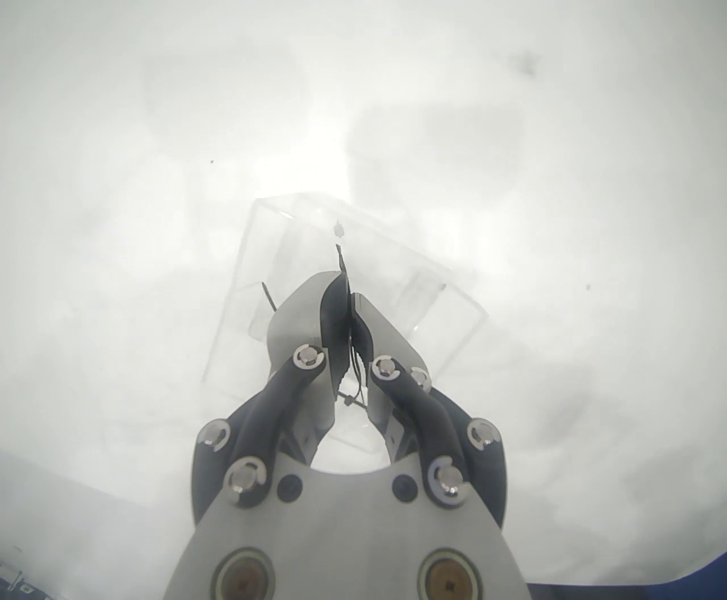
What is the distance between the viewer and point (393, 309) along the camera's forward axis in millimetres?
151

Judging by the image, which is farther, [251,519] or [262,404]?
[262,404]

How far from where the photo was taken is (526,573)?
268 millimetres

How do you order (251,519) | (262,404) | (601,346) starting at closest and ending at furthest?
(251,519), (262,404), (601,346)

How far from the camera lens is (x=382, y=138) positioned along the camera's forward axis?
0.386 feet

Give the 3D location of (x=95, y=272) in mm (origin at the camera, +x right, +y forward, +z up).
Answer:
(-157, 158, 16)

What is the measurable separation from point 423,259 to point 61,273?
8.74 inches

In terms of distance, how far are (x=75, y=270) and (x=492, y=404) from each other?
0.906 ft

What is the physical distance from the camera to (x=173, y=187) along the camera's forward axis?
13.4 centimetres

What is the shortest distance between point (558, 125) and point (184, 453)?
32.7 centimetres

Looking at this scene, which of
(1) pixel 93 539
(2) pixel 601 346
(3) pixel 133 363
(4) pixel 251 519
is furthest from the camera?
(1) pixel 93 539

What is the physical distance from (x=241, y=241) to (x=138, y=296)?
0.081 m

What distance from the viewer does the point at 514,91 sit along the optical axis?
0.106 meters

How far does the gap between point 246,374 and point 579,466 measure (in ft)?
0.828

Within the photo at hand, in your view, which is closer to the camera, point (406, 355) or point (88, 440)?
point (406, 355)

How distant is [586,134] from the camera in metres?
0.109

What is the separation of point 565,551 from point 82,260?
18.74 inches

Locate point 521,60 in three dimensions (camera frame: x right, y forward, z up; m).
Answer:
(0.067, 0.101, 0.095)

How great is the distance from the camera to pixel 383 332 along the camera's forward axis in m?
0.111

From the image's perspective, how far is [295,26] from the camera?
0.103 metres

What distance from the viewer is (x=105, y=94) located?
0.119 meters

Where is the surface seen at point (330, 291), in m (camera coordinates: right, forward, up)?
(-0.010, 0.117, 0.003)
